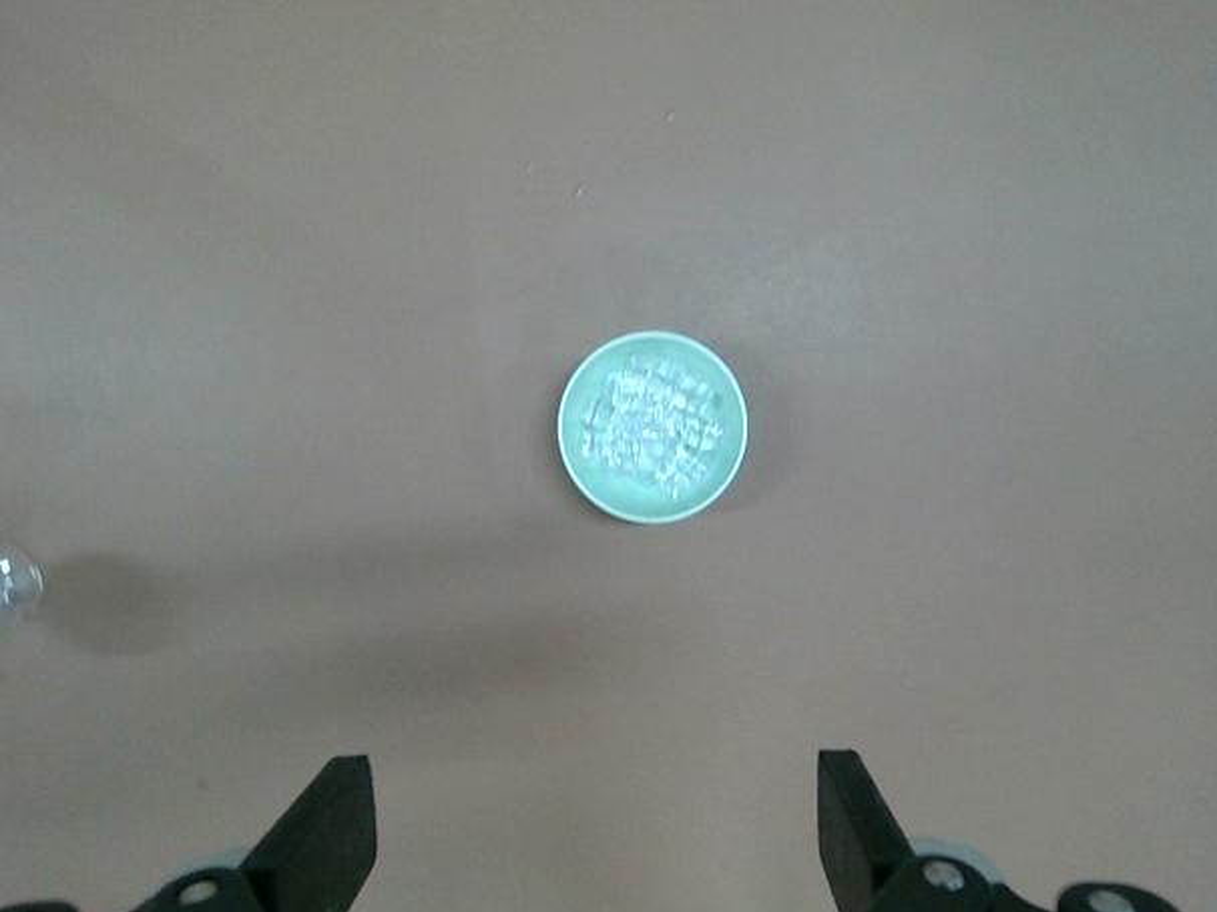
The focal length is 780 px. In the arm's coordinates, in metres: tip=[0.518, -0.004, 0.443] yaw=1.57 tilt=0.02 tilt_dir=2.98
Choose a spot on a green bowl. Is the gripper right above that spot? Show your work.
Green bowl: at (609, 487)
Going straight down, the gripper lands at: (625, 516)
Offset right in the image ≈ -0.012 m
Offset up in the image ≈ 0.020 m
Image right, in the arm's axes = (cos(yaw), sin(yaw)) = (cos(1.57), sin(1.57)) = (0.001, 1.000)
Image up, in the arm's axes = (-sin(yaw), cos(yaw)) = (-1.000, 0.001)
Move = offset right · image right + offset up · image up = -0.012 · (0.001, 1.000) + 0.020 · (-1.000, 0.001) = (-0.020, -0.012) m
Goal = tip + move = (0.518, -0.004) + (-0.020, -0.012) = (0.498, -0.016) m
Length of the move = √((-0.020)² + (-0.012)²) = 0.023 m
Lined up (within 0.02 m)? 0.023 ≥ 0.02, so no
